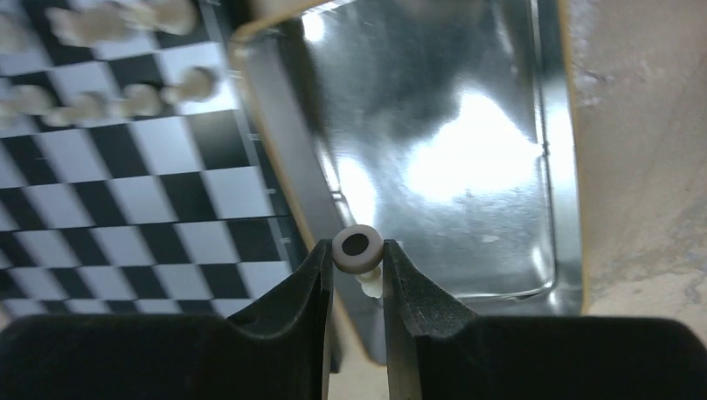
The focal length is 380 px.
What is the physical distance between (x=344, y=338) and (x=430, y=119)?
179mm

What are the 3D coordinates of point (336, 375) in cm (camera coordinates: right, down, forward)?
(-1.4, 14.4, 30.8)

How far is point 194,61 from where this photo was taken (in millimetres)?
182

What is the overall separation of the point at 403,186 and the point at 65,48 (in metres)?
0.183

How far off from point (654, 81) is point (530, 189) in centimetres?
7.1

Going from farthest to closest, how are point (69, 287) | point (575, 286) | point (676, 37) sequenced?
point (69, 287)
point (575, 286)
point (676, 37)

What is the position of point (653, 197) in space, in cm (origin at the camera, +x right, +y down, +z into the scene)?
(15.6, -0.1, 19.1)

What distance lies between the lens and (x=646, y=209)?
195 mm

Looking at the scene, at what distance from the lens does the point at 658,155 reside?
7.11 inches

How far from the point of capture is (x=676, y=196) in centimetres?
18.8

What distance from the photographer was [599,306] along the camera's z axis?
23.0 centimetres

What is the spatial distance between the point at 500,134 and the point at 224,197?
153 mm

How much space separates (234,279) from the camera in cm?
25.1

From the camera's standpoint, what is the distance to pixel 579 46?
0.539 feet

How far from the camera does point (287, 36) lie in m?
0.182

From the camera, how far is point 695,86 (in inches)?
6.46

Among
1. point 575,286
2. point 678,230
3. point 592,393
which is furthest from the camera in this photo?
point 575,286

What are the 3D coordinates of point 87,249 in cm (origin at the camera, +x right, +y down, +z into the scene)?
(-18.1, 3.4, 26.0)

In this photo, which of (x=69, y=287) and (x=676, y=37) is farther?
(x=69, y=287)

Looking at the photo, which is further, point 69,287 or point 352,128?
point 69,287

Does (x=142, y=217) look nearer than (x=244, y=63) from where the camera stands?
No

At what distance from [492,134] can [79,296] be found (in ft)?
1.029

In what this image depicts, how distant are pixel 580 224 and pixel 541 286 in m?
0.048
